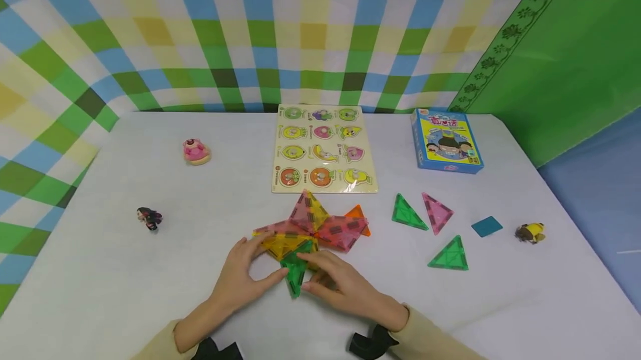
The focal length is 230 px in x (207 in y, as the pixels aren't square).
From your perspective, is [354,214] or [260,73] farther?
[260,73]

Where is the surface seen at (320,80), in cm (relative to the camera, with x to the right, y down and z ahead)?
(1.0, -27.1, 57.0)

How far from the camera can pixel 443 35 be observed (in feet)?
1.56

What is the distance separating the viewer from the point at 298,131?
57.6 cm

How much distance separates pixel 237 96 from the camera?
24.25 inches

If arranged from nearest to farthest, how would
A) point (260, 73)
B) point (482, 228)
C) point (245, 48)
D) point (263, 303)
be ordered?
1. point (263, 303)
2. point (482, 228)
3. point (245, 48)
4. point (260, 73)

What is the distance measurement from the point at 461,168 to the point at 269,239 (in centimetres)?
44.8

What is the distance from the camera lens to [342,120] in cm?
61.0

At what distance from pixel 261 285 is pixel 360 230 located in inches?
7.55

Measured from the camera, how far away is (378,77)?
1.848 feet

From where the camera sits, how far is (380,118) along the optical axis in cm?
62.7

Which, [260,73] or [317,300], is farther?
[260,73]

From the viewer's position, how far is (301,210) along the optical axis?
432 millimetres

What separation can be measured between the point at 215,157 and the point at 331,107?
1.073ft

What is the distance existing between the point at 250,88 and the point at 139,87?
25.5 cm

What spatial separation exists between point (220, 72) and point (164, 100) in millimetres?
175

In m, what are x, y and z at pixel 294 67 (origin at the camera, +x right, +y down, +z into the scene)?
(-0.051, -0.289, 0.539)

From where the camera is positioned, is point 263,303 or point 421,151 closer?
point 263,303

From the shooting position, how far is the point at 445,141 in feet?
1.82

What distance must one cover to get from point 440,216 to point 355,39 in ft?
1.42

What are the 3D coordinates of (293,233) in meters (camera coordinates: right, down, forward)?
(-0.039, 0.099, 0.396)

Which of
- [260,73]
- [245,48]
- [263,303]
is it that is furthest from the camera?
[260,73]

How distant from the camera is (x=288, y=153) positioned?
0.54 meters
